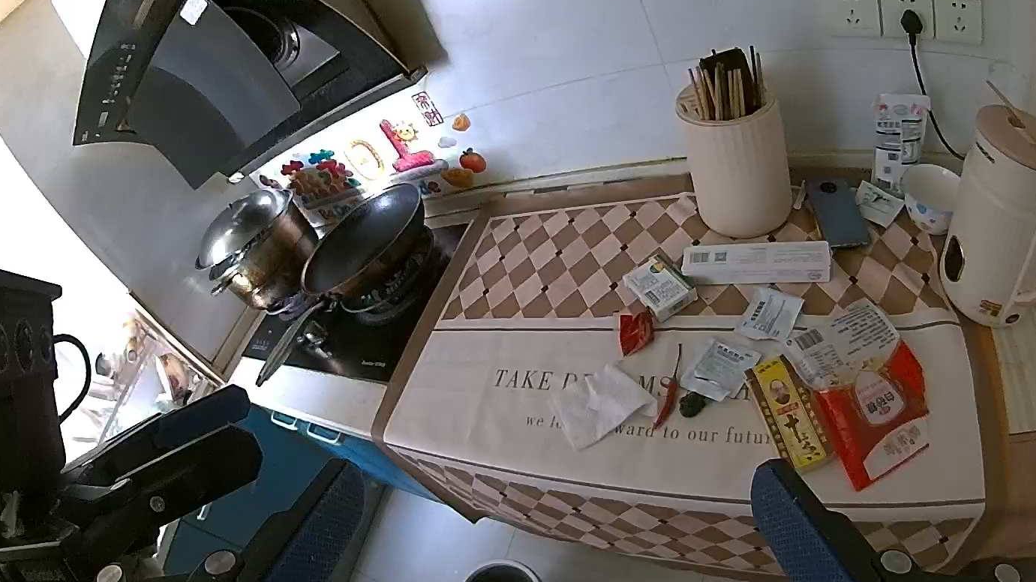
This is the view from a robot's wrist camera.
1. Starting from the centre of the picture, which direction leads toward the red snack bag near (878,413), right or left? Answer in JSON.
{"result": "right"}
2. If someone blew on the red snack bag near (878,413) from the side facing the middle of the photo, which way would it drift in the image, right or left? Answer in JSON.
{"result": "right"}
